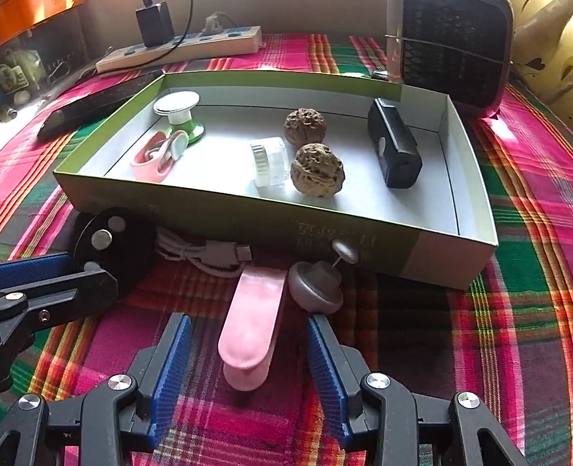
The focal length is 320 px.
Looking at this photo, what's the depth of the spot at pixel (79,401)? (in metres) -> 0.063 metres
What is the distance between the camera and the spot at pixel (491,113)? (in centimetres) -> 23.5 centimetres
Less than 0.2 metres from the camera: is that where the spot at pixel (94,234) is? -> Yep
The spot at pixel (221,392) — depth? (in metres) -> 0.111 metres
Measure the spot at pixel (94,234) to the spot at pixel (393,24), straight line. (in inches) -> 10.9 inches
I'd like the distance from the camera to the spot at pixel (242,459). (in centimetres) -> 9.4 centimetres
